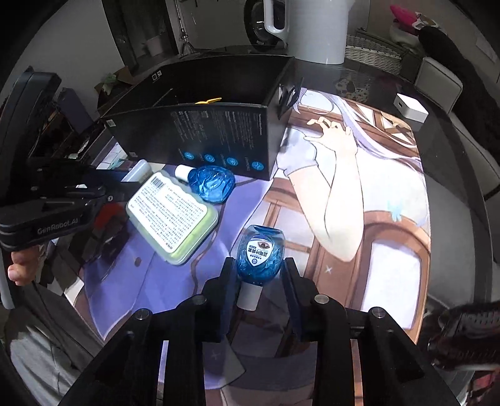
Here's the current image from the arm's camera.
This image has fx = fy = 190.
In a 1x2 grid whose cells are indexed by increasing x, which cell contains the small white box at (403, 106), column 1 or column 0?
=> Column 1.
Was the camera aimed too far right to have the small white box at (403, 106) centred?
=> No.
